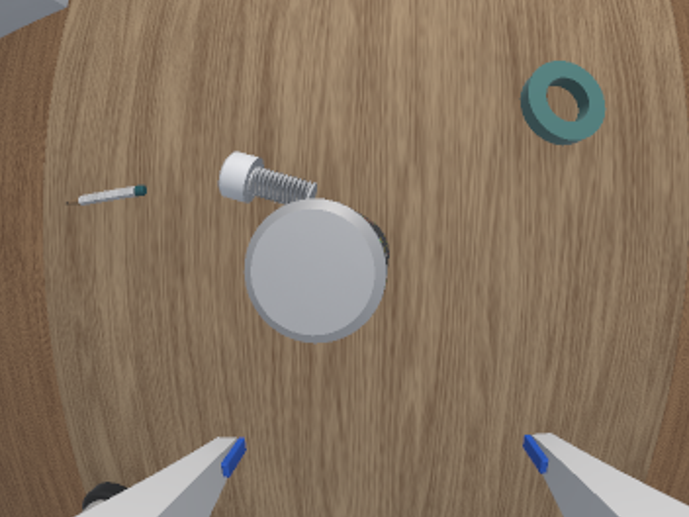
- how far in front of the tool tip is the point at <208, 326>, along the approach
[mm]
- 182 mm
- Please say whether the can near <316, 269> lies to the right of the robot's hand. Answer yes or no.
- no
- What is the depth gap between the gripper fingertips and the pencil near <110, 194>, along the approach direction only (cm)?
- 17.5 cm
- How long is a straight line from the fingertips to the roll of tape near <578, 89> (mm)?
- 266 mm
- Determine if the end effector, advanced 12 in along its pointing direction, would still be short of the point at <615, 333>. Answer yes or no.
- no
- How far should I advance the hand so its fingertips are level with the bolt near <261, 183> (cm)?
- 15.6 cm
